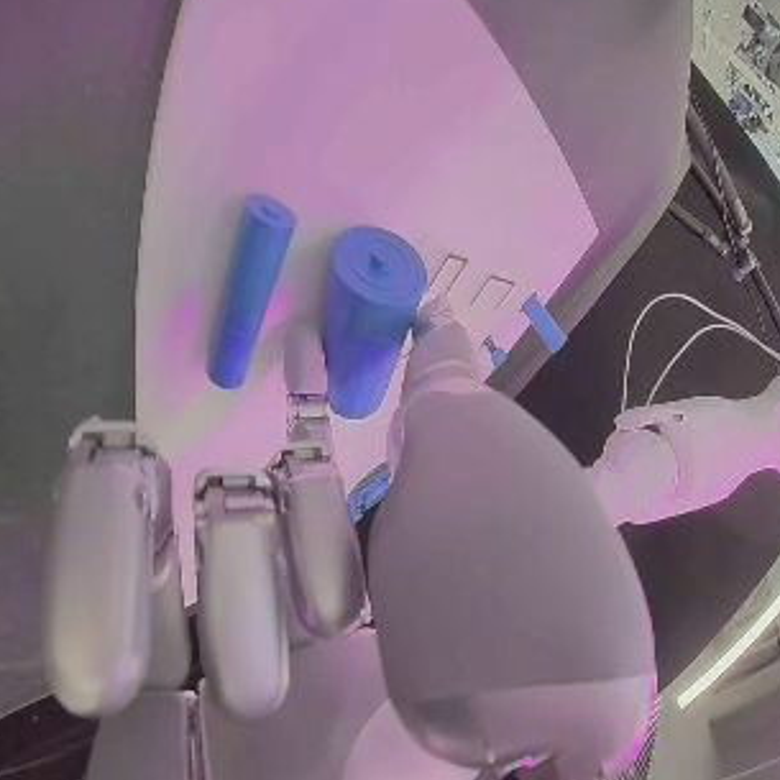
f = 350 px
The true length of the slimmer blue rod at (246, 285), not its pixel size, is 4.8 cm.
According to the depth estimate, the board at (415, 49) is 7.4 cm from the camera.
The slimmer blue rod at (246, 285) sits 8.5 cm from the camera.
